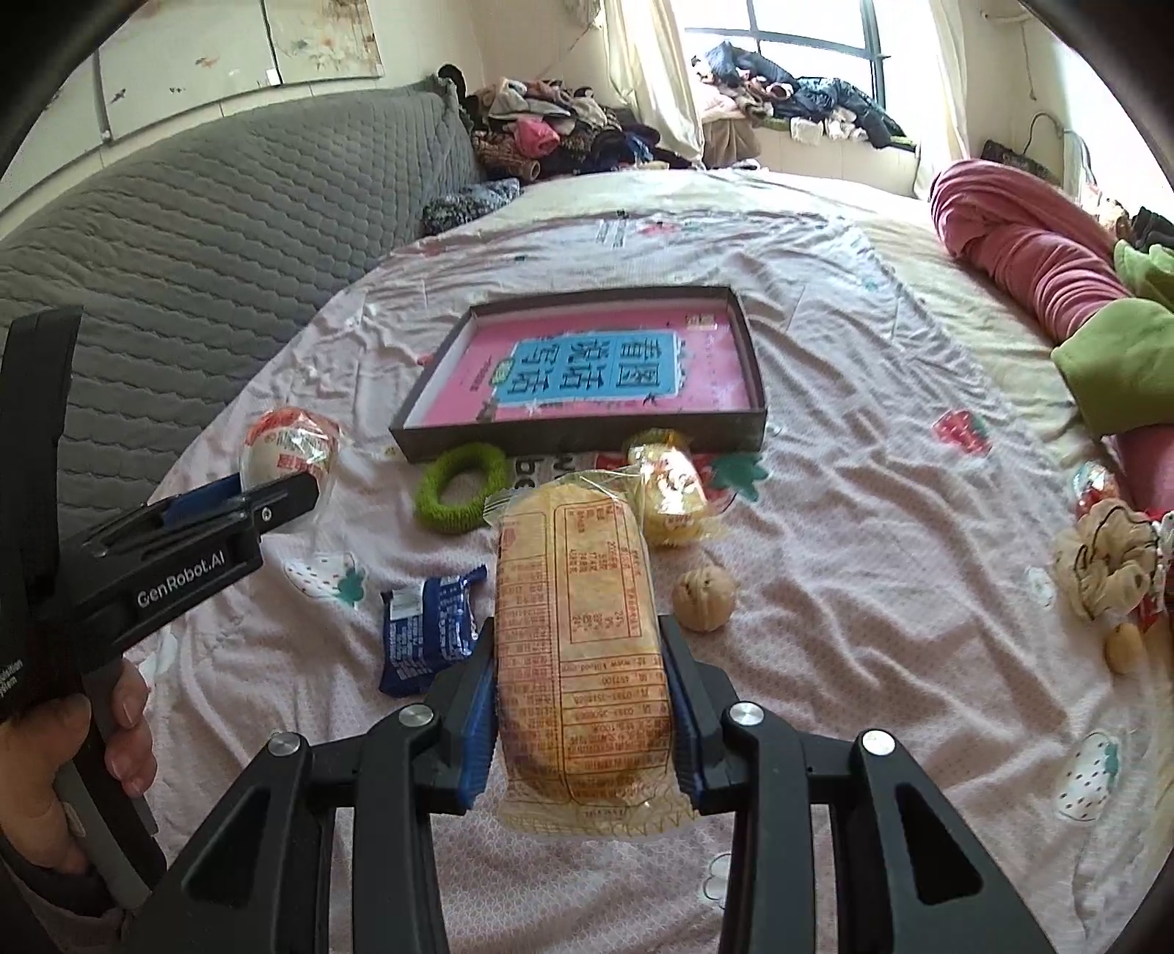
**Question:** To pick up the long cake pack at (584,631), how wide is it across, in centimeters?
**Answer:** 3.7 centimeters

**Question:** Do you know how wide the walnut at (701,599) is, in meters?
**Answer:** 0.032 meters

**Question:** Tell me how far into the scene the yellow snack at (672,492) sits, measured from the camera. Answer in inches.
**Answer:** 10.3 inches

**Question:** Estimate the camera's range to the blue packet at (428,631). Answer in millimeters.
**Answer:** 232 millimeters

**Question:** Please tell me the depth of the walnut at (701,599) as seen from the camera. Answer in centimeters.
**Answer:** 21.2 centimeters

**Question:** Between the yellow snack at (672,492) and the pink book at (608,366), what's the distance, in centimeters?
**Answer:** 19.4 centimeters

